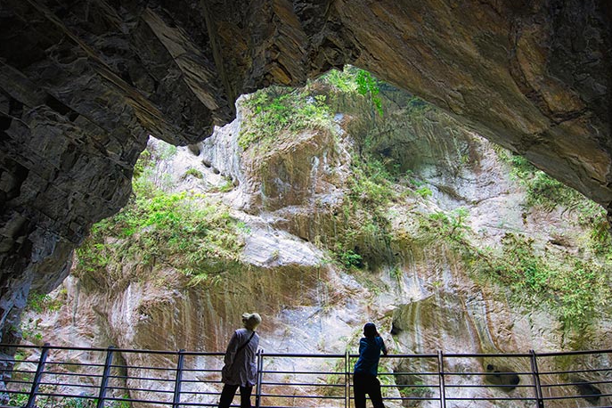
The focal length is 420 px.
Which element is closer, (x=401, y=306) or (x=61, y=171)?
(x=61, y=171)

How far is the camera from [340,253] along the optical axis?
14.2 metres

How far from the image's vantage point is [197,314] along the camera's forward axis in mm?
12405

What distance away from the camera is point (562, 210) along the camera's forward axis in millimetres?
14667

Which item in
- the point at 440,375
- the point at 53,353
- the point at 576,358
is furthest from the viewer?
the point at 53,353

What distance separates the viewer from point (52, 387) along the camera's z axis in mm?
14348

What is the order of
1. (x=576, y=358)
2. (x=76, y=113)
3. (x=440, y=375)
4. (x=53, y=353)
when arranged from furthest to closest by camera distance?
(x=53, y=353) → (x=576, y=358) → (x=76, y=113) → (x=440, y=375)

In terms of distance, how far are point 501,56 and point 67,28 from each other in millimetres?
6317

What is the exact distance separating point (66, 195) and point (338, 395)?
26.9ft

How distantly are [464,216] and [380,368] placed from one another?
6906 mm

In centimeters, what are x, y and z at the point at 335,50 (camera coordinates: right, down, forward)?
(56, -284, 790)

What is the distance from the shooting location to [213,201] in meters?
15.4

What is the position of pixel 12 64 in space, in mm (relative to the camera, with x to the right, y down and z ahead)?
(-4710, -2237, 7273)

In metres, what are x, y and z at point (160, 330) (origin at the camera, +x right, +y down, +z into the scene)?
(-4.17, 3.65, 12.46)

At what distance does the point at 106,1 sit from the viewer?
20.0 feet

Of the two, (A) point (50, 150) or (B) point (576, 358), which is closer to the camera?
(A) point (50, 150)

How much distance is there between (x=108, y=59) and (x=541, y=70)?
21.9ft

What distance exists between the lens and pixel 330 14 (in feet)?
23.4

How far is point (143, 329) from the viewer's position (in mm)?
12581

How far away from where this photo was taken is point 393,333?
1352 cm

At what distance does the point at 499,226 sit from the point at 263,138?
30.5ft

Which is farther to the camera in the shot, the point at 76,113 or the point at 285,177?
the point at 285,177

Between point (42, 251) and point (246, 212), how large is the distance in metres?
6.19
